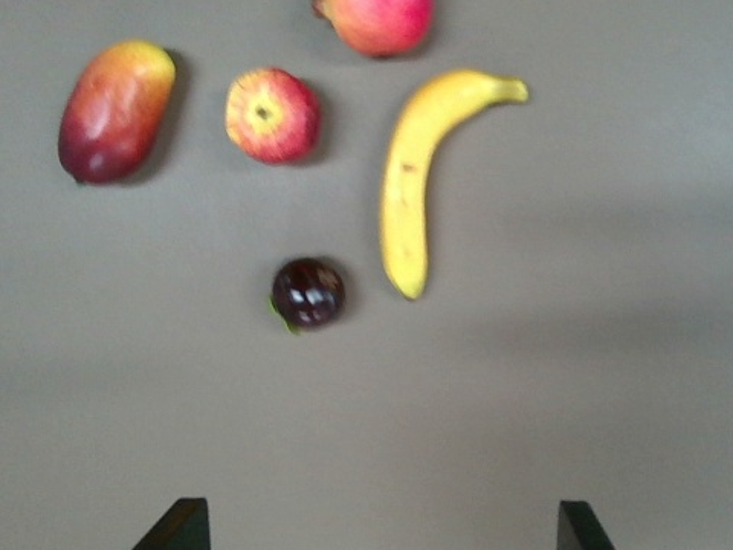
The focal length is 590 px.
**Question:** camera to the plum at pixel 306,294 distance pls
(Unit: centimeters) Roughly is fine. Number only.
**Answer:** 47

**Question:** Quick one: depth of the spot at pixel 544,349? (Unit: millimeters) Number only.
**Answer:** 506

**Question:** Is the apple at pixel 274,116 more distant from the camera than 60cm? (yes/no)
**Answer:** No

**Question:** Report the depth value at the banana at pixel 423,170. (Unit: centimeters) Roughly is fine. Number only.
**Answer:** 46

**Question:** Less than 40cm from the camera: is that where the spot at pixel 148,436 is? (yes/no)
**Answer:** No

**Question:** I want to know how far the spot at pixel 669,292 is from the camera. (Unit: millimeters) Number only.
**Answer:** 486

